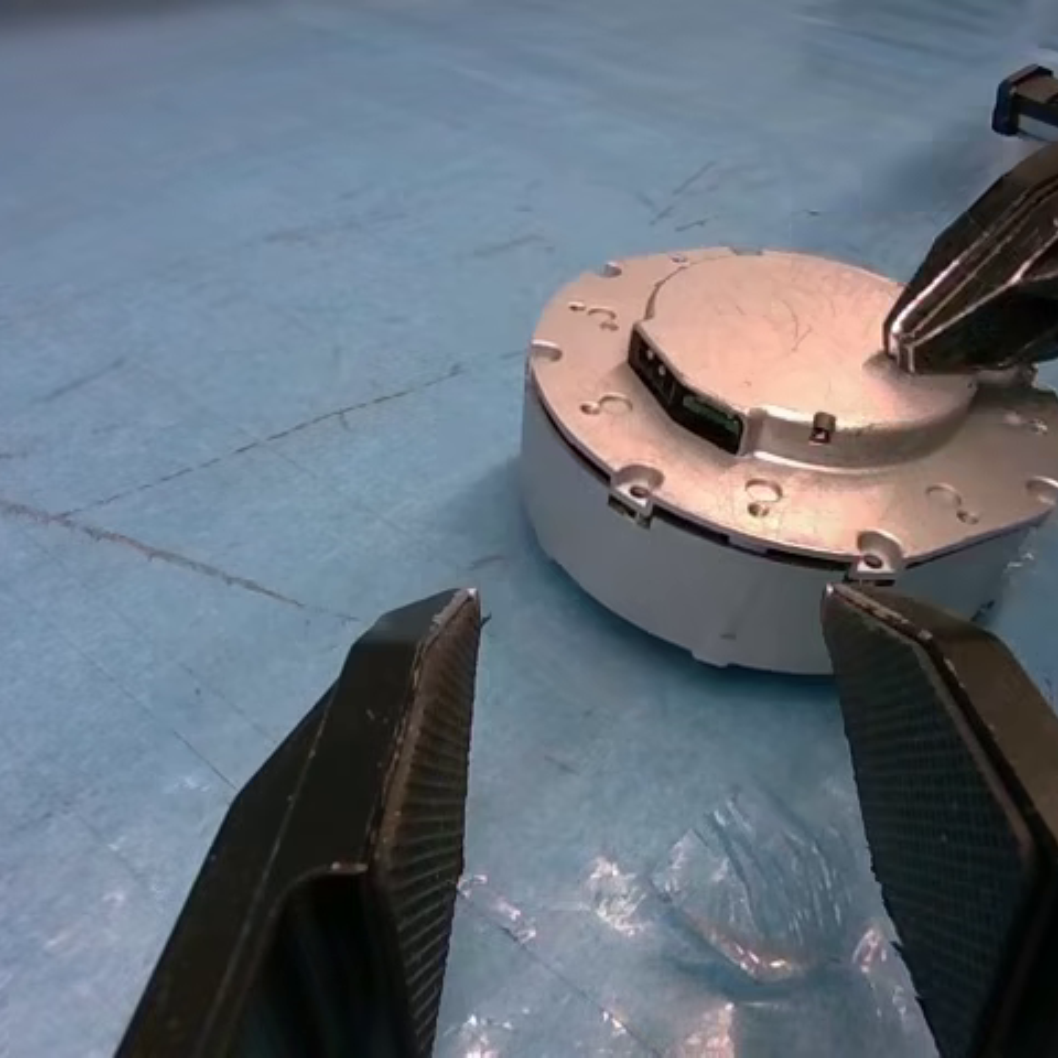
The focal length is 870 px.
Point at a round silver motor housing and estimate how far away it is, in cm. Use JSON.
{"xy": [735, 457], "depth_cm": 13.5}
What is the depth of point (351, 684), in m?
0.080
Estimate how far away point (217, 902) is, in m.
0.060
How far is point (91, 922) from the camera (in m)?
0.104
